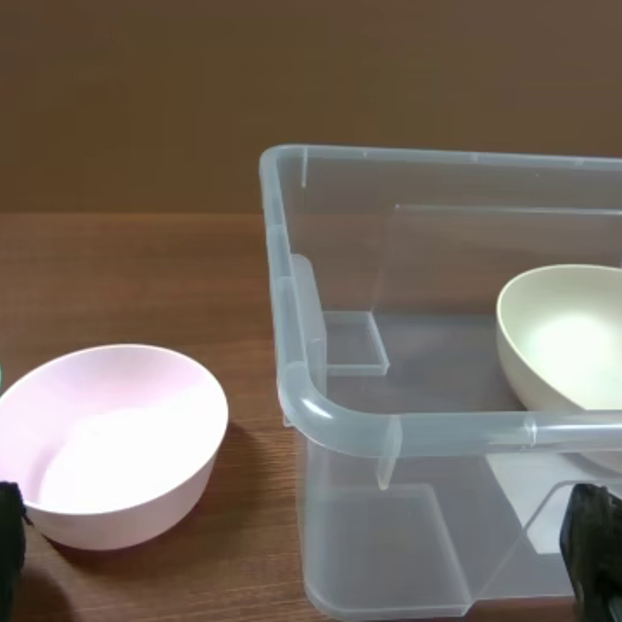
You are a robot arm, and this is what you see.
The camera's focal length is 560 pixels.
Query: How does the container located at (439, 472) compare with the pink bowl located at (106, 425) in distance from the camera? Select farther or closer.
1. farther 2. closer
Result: 2
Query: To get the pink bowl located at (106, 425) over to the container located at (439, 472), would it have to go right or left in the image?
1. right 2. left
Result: 1
